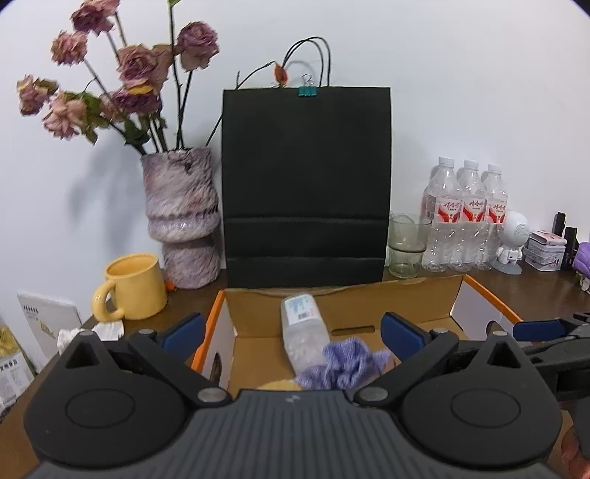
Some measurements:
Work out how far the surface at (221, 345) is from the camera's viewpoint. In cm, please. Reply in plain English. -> I'd say 26.8 centimetres.
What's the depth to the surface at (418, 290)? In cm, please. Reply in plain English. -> Depth: 33.0 centimetres.
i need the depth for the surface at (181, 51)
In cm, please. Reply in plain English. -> Its depth is about 27.1 centimetres.
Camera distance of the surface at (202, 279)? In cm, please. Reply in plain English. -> Its depth is about 46.5 centimetres.
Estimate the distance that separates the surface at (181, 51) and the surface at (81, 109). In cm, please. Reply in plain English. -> ~16.3 centimetres
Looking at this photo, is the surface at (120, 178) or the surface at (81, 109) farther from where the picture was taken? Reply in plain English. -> The surface at (120, 178), it's more distant.
